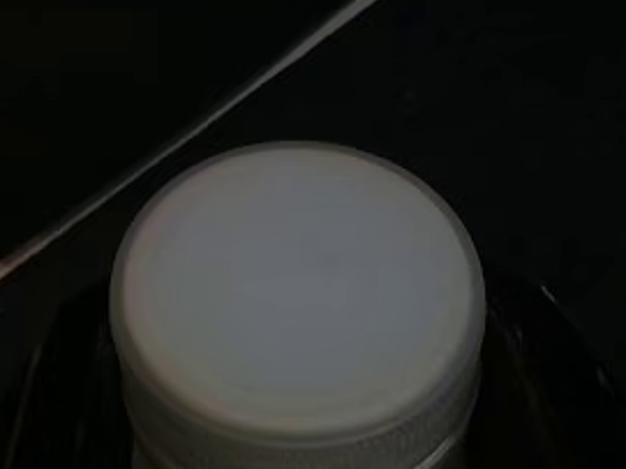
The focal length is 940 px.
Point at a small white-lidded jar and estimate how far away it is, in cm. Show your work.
Location: (296, 292)
Opposite edges: (128, 410), (473, 407)
Size in pixels = √((473 − 128)² + (410 − 407)²) = 345 px
Actual size ≈ 2.9 cm
Depth = focal length × actual size ÷ size in pixels = 940 × 2.9 ÷ 345 = 7.9 cm
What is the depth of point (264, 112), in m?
0.652
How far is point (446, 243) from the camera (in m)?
0.086
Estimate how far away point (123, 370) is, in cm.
8.1
